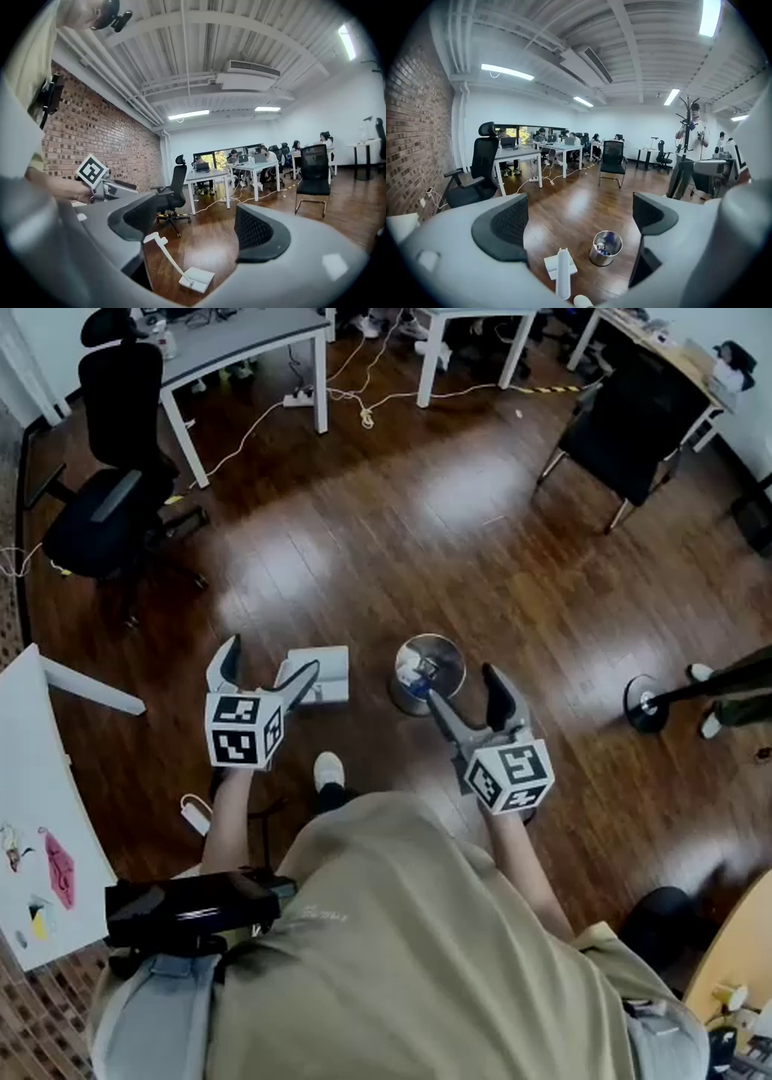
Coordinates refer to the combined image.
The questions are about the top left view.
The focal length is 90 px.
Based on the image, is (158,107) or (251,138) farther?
(251,138)

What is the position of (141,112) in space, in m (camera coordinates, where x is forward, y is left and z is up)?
(2.037, 1.369, 1.010)

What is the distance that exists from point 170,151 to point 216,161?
2.072m

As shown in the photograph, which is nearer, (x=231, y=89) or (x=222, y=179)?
(x=231, y=89)

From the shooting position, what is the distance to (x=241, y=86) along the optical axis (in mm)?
1760

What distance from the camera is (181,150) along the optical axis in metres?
3.810

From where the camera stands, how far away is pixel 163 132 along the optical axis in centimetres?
323.5

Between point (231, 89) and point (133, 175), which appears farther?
point (231, 89)

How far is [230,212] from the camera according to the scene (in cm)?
145.0

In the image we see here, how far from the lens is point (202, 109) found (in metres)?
3.267

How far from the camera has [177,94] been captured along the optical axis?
2027mm

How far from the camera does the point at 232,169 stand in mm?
2678

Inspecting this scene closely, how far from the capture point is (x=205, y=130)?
12.656 ft

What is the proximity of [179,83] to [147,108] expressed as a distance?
104.8cm

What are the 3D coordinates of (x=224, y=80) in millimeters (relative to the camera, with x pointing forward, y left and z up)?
(1592, -641, 1496)

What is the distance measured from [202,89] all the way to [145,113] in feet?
5.623

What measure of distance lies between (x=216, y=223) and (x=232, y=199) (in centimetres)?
88.5

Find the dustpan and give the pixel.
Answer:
(196, 279)
